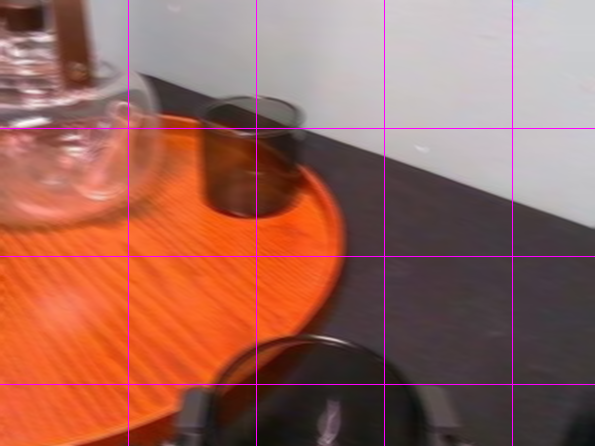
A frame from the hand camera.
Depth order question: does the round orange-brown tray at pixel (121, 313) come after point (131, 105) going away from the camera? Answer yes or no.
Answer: no
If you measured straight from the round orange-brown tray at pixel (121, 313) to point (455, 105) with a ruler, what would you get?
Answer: ~28.7 cm
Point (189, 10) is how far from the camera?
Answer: ~56.6 cm
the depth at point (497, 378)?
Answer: ~25.4 cm
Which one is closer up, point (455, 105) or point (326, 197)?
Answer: point (326, 197)
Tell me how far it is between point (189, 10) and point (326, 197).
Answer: ~31.3 cm
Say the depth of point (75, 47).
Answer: ~29.6 cm
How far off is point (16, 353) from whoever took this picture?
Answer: ~25.0 cm
